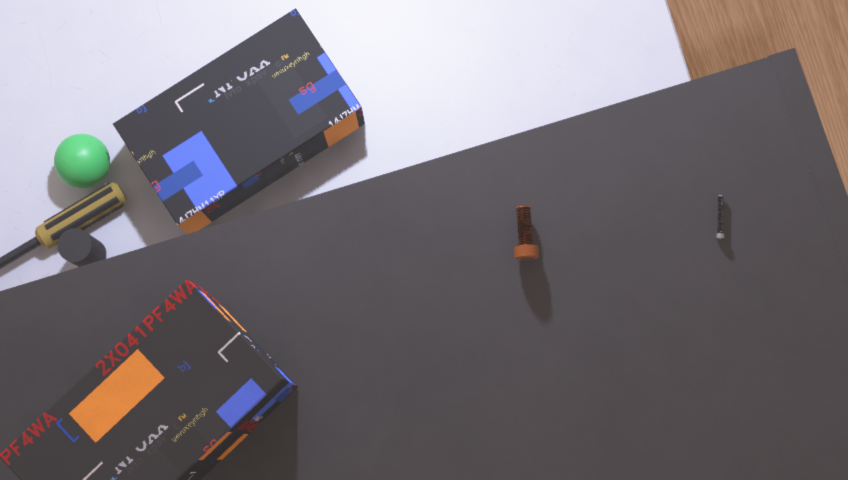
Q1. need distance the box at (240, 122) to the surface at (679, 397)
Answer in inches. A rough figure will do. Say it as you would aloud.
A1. Nineteen inches

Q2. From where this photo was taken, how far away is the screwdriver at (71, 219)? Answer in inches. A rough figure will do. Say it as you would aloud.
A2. Forty-five inches

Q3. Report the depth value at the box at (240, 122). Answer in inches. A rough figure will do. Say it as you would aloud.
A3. Forty-four inches

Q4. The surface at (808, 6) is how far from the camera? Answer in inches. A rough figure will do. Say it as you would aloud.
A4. Eighty-two inches

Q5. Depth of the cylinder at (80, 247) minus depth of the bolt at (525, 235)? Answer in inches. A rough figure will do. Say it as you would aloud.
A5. Fourteen inches

